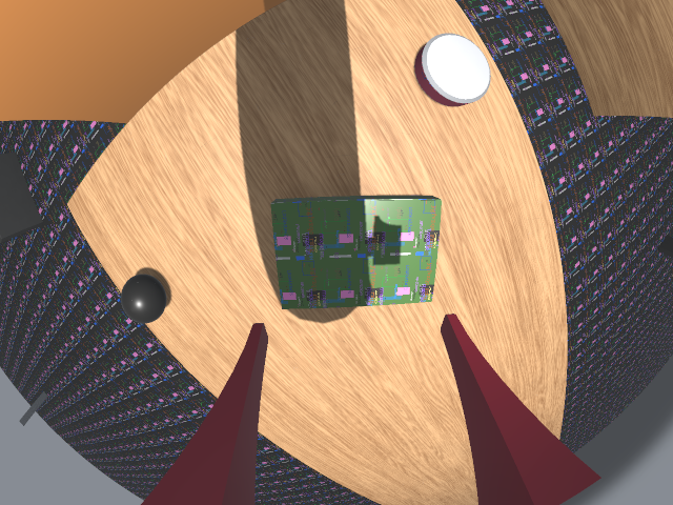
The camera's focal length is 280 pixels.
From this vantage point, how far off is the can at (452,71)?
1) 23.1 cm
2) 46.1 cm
1) 23.1 cm
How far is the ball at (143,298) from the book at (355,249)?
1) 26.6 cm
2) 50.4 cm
1) 26.6 cm
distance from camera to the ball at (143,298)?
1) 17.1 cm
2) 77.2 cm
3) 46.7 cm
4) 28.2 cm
4) 28.2 cm
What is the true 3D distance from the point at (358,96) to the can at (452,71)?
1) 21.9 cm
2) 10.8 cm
2) 10.8 cm
